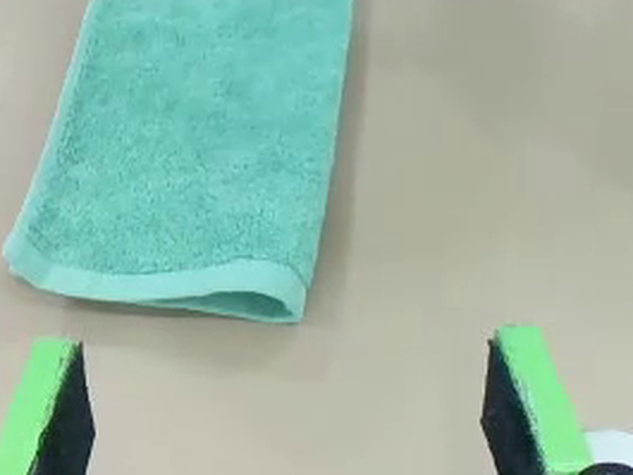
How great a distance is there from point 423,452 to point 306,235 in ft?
0.429

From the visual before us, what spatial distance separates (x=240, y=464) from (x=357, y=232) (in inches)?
5.43

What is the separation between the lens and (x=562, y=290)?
17.17 inches

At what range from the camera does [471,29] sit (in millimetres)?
533

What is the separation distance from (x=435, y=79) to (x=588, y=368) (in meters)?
0.199

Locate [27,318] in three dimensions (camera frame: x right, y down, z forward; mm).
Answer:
(-152, 45, 441)

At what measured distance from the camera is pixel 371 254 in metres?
0.454

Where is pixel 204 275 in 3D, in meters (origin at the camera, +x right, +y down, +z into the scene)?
(-0.056, 0.020, 0.435)

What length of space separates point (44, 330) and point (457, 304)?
0.213 metres

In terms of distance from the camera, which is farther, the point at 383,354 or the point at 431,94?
the point at 431,94

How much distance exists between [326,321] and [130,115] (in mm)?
175

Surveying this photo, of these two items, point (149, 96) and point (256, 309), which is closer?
point (256, 309)

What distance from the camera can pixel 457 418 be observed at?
40.4 cm

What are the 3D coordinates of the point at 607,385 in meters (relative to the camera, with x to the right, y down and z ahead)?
(0.143, 0.075, 0.408)

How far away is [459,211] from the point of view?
46.4 cm

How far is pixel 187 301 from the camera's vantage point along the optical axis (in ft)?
1.428

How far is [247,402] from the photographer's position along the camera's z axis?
1.357 ft

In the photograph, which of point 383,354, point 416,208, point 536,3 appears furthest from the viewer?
point 536,3

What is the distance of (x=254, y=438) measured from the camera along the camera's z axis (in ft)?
1.329

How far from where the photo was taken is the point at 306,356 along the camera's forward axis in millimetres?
426

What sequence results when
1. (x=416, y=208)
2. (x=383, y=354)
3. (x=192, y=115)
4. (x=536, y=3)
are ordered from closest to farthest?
1. (x=383, y=354)
2. (x=416, y=208)
3. (x=192, y=115)
4. (x=536, y=3)

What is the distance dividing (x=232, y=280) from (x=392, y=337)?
0.275 ft

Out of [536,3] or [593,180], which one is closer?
[593,180]
